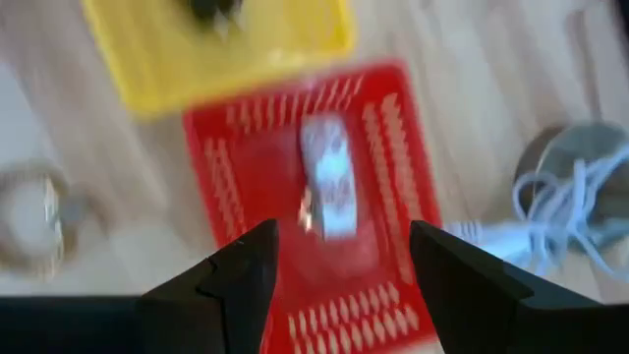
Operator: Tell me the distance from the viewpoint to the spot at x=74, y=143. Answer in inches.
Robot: 7.4 inches
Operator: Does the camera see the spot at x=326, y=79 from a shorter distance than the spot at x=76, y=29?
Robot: yes
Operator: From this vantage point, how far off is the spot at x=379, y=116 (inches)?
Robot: 7.3 inches
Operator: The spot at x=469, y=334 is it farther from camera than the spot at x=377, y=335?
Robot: no
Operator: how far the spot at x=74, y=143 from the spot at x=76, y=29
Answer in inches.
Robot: 2.6 inches
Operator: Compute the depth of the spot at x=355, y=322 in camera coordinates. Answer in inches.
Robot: 7.8 inches
